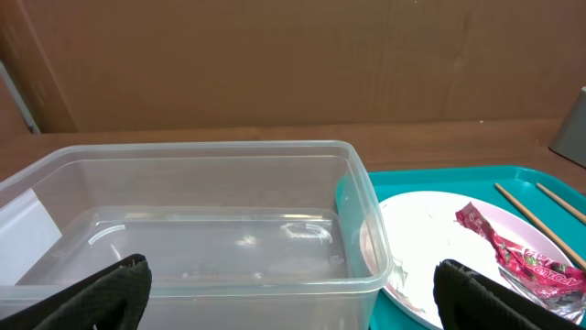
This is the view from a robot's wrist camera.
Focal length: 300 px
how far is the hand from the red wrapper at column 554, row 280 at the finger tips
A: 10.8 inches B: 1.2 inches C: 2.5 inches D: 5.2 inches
A
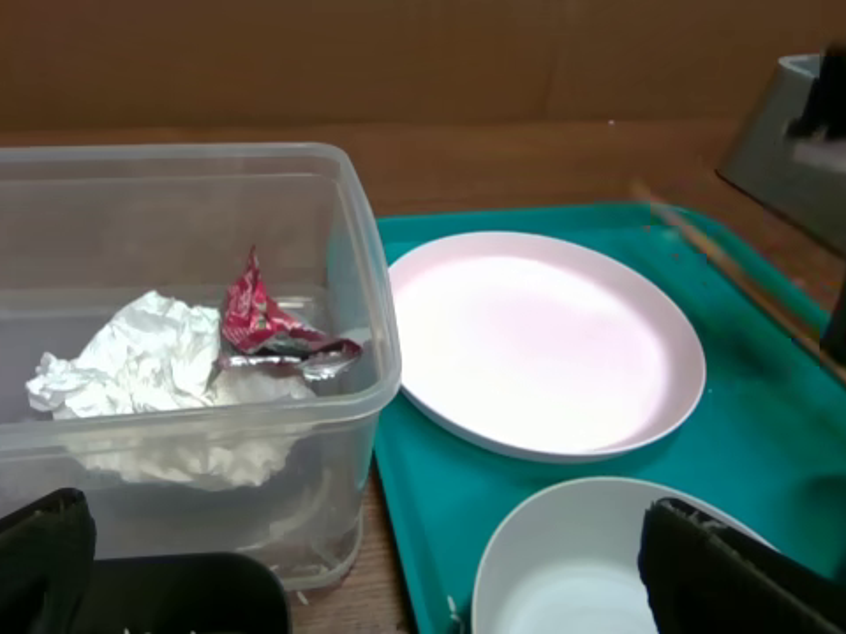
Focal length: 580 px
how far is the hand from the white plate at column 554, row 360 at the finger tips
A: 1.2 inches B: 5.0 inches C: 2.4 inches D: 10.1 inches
D
